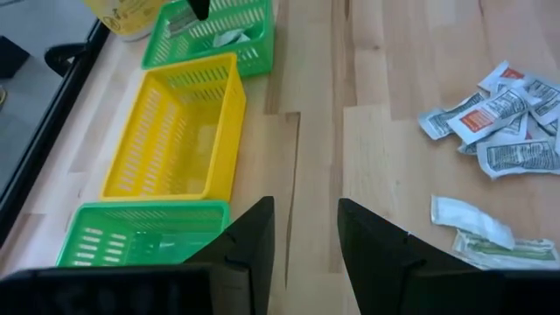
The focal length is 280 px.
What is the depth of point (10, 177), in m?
0.364
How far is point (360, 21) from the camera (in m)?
0.326
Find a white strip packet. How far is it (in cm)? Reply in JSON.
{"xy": [493, 114], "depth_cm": 21.9}
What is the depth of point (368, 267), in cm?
7.7
